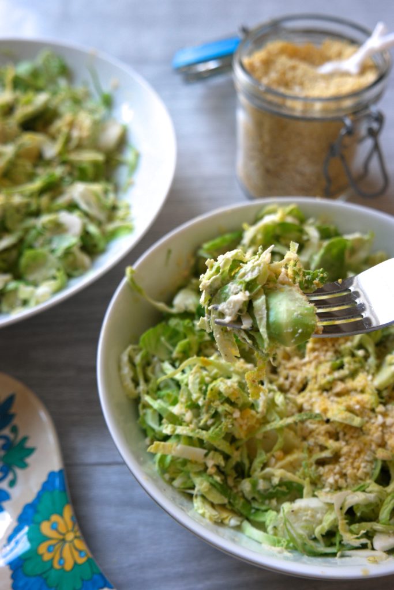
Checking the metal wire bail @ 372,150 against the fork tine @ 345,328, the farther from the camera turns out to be the metal wire bail.
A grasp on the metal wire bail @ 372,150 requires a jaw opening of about 2.9 centimeters.
